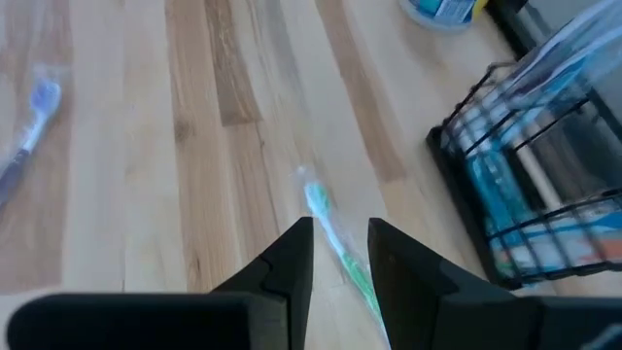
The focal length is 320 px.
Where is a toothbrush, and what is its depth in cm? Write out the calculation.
Position in the image: (46, 93)
Endpoints: (6, 201), (51, 81)
Apparent size = √((51 − 6)² + (201 − 81)²) = 128 px
Actual size ≈ 10.9 cm
Depth = focal length × actual size ÷ apparent size = 320 × 10.9 ÷ 128 = 27.2 cm
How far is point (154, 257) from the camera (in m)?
0.245
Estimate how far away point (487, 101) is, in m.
0.243
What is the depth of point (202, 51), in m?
0.336
